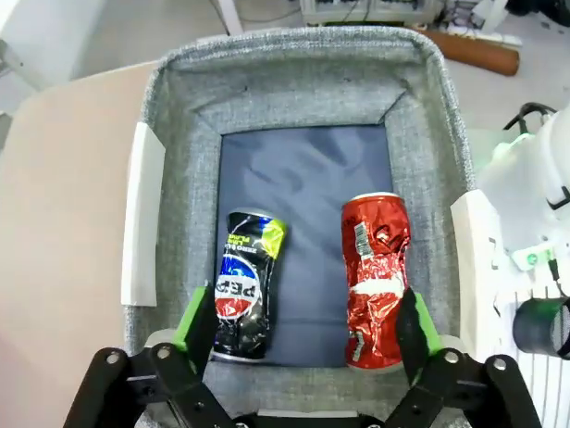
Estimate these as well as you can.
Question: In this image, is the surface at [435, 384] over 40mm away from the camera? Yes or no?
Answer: yes

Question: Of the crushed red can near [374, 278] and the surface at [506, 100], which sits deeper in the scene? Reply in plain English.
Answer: Probably the surface at [506, 100].

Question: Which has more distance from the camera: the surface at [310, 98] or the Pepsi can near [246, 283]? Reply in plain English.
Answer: The surface at [310, 98] is farther.

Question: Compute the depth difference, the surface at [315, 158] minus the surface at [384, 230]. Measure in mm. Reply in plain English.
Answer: 68mm farther.

